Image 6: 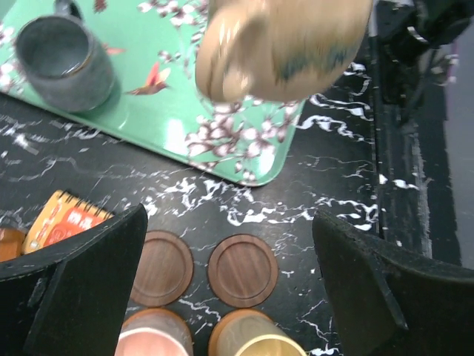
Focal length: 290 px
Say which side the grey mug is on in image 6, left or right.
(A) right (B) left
B
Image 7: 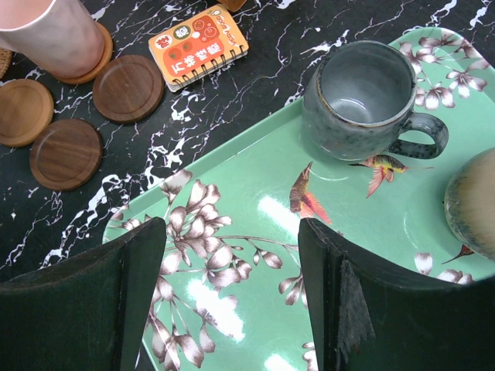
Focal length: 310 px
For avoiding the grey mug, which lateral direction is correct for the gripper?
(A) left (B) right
A
